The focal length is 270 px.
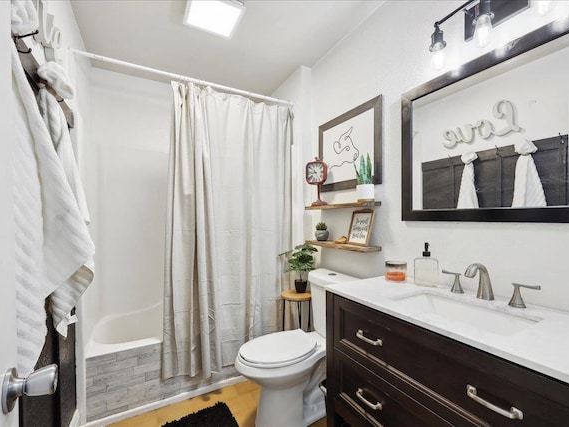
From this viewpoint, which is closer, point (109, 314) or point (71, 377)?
point (71, 377)

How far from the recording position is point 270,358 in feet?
4.73

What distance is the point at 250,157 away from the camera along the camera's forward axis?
6.86ft

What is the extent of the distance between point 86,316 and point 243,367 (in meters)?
1.08

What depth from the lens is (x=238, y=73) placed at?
2.33m

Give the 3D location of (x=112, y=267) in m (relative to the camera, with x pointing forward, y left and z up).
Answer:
(2.33, 1.47, -0.46)

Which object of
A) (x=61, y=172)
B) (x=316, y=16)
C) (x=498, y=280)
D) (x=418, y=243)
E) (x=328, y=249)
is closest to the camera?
(x=61, y=172)

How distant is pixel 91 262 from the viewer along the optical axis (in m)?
0.95

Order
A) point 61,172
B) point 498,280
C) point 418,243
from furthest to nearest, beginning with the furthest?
point 418,243, point 498,280, point 61,172

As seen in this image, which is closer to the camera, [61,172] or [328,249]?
[61,172]

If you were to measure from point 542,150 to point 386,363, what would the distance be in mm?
944

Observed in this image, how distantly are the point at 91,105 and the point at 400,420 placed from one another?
2906mm

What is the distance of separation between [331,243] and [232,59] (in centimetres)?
161

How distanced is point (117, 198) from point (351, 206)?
1997mm

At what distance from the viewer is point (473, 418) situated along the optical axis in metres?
0.72

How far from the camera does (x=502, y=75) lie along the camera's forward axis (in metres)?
1.07

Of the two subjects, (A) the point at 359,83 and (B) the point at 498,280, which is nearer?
(B) the point at 498,280

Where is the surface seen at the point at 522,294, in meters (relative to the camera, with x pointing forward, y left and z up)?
(1.01, -0.90, -0.31)

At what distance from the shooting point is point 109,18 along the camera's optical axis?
170 centimetres

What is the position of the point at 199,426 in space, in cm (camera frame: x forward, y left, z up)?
(156, 49, -123)

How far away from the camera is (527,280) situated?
0.99 metres

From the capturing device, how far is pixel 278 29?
5.87 ft

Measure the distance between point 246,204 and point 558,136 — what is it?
5.66ft
